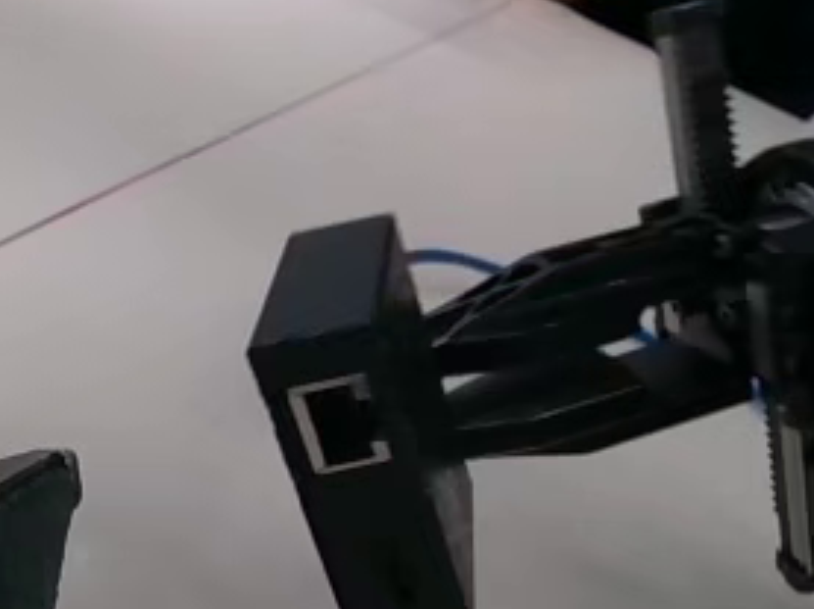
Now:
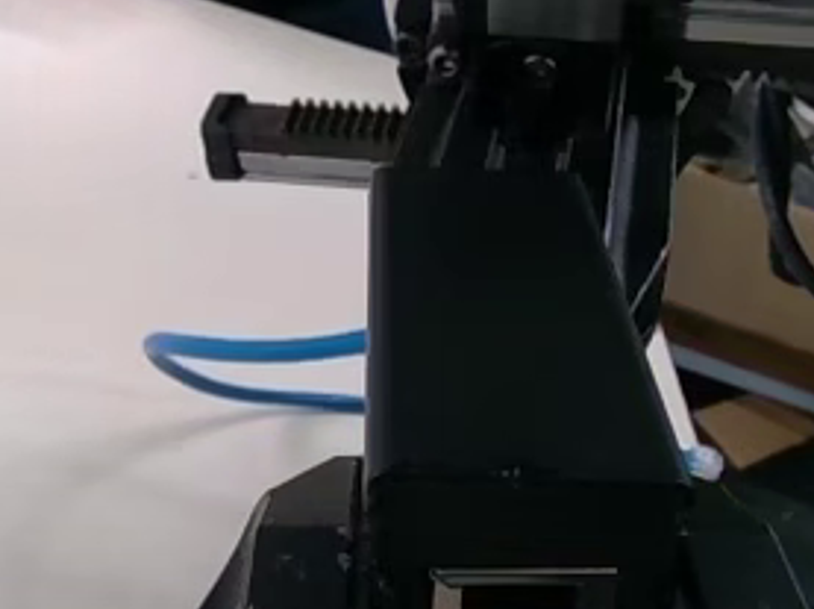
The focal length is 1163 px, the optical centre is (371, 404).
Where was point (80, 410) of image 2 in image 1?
hidden
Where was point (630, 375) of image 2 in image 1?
on the gripper
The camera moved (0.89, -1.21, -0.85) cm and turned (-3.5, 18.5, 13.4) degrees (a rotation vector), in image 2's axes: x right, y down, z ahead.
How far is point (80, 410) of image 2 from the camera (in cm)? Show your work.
Match in image 1: hidden, so can't triangulate
Depth by eye ≈ 34.2 cm
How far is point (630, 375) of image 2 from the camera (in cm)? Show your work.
Match in image 1: it moves with the camera, so can't triangulate
Depth by eye ≈ 8.2 cm
